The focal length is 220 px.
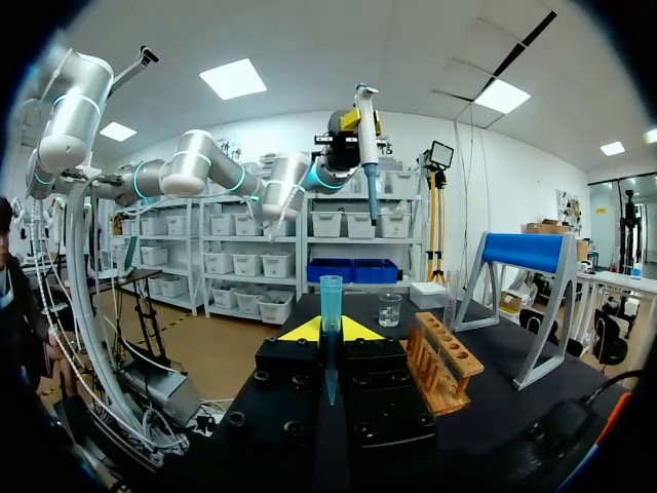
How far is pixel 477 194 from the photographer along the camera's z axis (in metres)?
2.44

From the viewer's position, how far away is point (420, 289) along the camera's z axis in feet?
2.32

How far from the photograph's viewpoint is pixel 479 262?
0.47 metres

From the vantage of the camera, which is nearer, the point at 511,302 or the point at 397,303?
the point at 397,303

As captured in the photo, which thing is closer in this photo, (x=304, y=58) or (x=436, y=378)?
(x=436, y=378)

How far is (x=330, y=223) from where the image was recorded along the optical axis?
77.54 inches

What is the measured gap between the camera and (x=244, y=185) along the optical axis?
28.37 inches

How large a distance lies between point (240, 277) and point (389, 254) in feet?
5.58

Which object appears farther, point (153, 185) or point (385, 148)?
point (385, 148)

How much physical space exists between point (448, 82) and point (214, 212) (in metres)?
3.21

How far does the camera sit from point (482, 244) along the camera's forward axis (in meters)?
0.47

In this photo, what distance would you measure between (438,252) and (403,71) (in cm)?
190.3

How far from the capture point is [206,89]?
173.8 centimetres

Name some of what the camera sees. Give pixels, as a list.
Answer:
- clear test tube (452, 297)

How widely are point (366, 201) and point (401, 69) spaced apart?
152.1 centimetres

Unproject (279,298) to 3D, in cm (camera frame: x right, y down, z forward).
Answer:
(-56.2, 61.9, 219.3)

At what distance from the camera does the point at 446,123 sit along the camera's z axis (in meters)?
2.42

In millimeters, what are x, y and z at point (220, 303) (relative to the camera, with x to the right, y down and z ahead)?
(-1299, 734, 2186)
